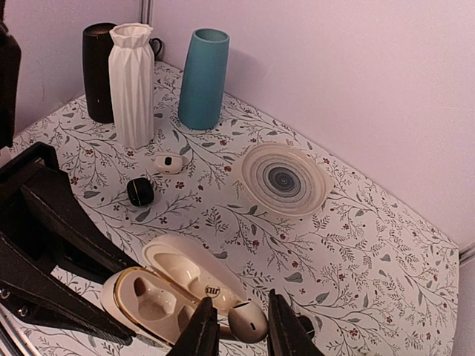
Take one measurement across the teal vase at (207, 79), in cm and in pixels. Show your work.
Actual size ≈ 8.2 cm
Edge pixels: (183, 76), (224, 82)
Apparent size = √((224 − 183)² + (82 − 76)²) = 41 px
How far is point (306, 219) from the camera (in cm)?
47.4
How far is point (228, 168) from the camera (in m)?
0.512
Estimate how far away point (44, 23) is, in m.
0.392
